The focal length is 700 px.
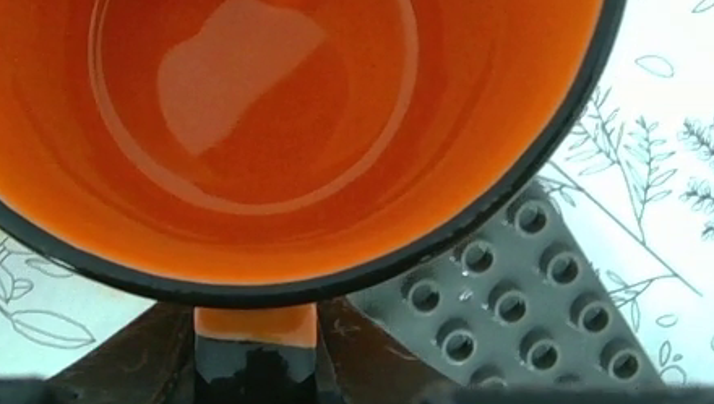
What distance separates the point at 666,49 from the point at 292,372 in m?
0.143

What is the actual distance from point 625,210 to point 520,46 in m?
0.111

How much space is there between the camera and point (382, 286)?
17.1cm

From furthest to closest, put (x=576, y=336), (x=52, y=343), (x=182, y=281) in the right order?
(x=576, y=336) → (x=52, y=343) → (x=182, y=281)

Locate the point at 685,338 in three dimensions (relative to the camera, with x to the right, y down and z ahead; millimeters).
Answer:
(90, 38, 206)

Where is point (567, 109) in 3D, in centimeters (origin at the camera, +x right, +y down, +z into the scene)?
(2.2, -1.0, 7.9)

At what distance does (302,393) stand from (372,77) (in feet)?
0.244

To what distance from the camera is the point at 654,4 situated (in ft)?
0.610

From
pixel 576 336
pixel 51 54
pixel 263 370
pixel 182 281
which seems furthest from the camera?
pixel 576 336

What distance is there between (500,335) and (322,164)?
0.068 metres

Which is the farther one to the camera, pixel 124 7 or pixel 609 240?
pixel 609 240

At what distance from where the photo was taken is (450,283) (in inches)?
6.90

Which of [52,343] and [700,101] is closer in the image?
[52,343]

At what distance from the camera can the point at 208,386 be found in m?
0.094

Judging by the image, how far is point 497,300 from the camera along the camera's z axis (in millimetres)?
177

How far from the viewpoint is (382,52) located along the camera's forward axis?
0.146 meters

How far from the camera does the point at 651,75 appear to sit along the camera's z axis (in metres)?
0.189

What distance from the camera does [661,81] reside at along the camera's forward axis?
0.624ft

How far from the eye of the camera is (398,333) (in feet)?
0.573

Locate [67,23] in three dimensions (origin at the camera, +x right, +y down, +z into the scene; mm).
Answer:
(-54, -33, 123)

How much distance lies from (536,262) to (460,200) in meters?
0.106

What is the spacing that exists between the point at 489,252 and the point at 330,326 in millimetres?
83

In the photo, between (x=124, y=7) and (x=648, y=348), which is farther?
(x=648, y=348)
